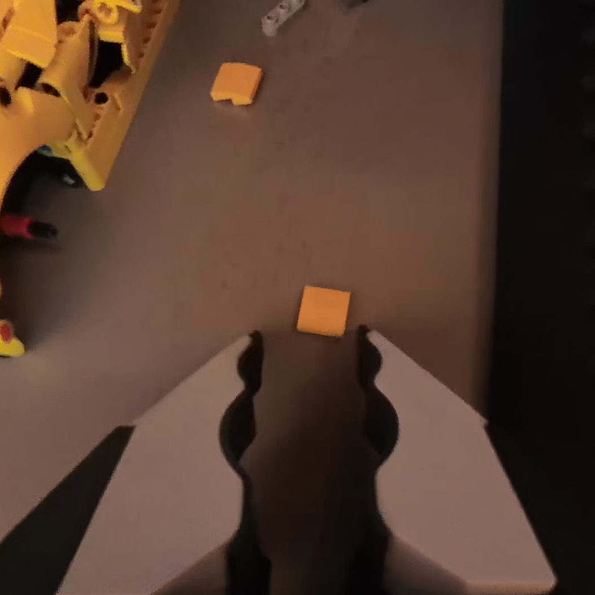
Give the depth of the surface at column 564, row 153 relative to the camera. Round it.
7 in

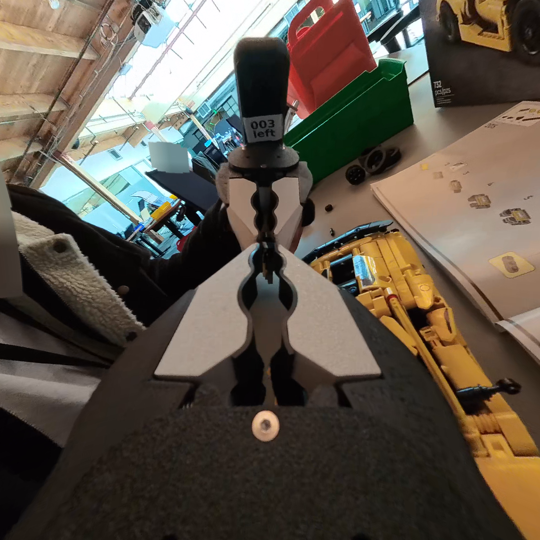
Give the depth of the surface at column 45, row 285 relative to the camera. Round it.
10 in

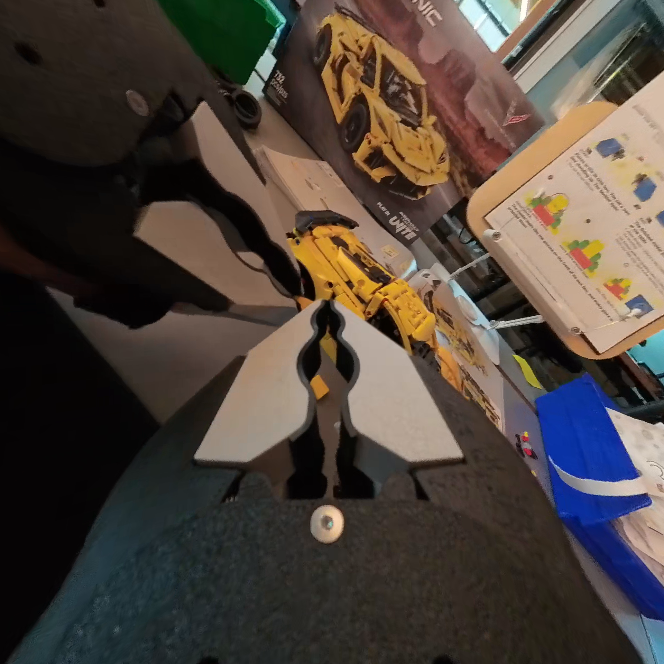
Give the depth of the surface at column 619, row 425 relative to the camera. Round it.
19 in

